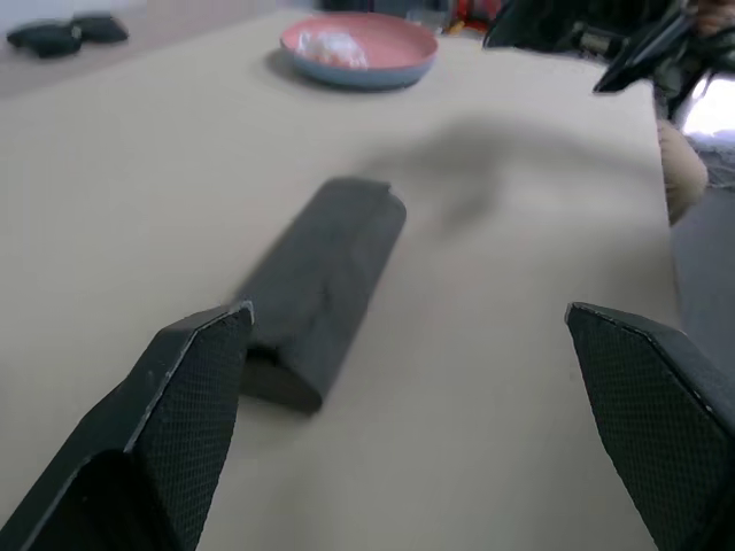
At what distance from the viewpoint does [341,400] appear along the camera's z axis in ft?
0.668

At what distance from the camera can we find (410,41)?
593mm

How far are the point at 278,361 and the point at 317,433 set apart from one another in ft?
0.119

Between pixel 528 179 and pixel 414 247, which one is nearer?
pixel 414 247

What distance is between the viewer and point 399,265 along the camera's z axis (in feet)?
0.919

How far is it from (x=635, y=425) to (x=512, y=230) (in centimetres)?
25.5

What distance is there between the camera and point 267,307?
196 mm

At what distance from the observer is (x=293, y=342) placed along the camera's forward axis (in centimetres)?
18.5

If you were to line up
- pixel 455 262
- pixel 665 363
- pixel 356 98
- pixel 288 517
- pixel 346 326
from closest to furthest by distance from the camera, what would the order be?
pixel 665 363 < pixel 288 517 < pixel 346 326 < pixel 455 262 < pixel 356 98

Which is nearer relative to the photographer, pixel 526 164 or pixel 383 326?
pixel 383 326

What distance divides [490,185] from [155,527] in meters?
0.347

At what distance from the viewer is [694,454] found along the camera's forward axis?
0.204ft

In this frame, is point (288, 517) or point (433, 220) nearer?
point (288, 517)

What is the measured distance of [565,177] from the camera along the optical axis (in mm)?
388

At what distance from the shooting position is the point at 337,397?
20.4 cm

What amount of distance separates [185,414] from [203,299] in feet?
0.616

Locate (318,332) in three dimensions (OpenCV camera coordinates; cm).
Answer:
(-2.1, 2.3, 19.5)

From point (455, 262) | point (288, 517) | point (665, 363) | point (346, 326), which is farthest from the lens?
point (455, 262)

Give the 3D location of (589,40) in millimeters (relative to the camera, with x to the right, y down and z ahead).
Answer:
(142, -152, 285)

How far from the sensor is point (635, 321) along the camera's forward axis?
0.081m

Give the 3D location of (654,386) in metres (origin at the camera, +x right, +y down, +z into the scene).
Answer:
(0.045, 0.017, 0.071)

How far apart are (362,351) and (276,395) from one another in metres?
0.051

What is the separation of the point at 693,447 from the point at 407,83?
51.6 centimetres
